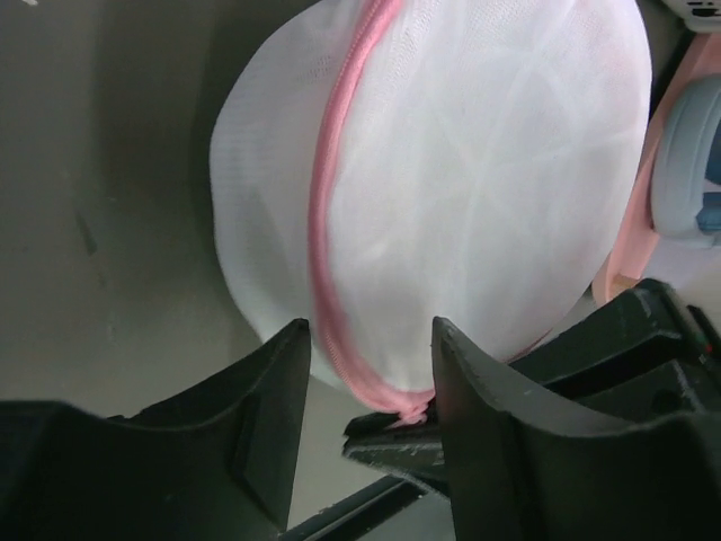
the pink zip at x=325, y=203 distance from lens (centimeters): 11.5
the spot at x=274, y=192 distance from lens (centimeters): 12.5
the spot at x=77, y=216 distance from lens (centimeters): 13.1
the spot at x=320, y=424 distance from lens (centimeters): 23.9
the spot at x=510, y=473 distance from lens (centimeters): 6.3
